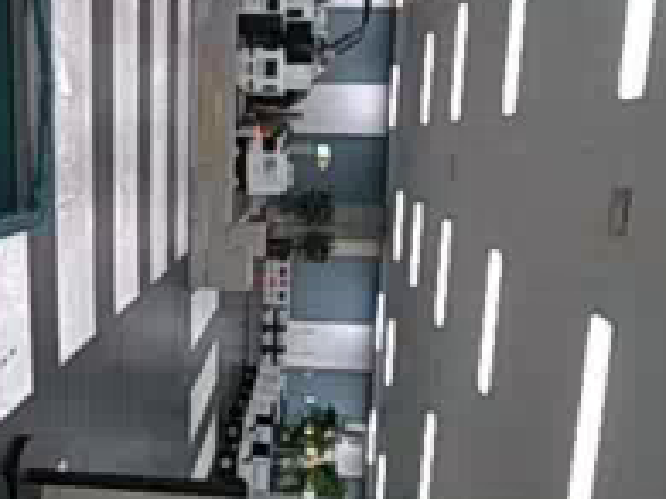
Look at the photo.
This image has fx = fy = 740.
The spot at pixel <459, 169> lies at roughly 27.3 ft from the camera.
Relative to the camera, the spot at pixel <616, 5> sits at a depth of 14.6 ft.
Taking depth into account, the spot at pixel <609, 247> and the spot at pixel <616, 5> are 4.4 ft apart.
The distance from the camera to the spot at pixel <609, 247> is 14.0 ft.
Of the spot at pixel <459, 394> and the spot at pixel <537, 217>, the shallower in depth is the spot at pixel <537, 217>.
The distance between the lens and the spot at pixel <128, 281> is 14.1 ft.
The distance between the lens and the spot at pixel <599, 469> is 13.7 ft.
